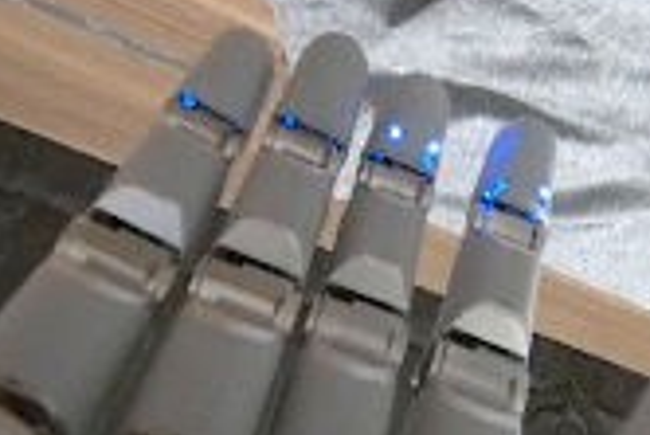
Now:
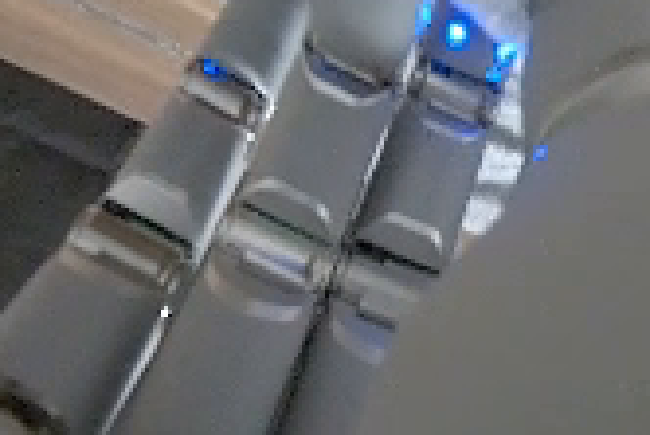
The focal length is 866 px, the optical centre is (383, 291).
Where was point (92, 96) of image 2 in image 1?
[99, 154]
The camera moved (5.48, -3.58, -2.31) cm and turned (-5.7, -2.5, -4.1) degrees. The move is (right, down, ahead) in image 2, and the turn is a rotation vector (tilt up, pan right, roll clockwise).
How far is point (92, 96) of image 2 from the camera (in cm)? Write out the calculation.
Same point in image 1: (99, 154)
Lens distortion: small, but non-square pixels can throw off triangulation
Depth ≈ 69.2 cm
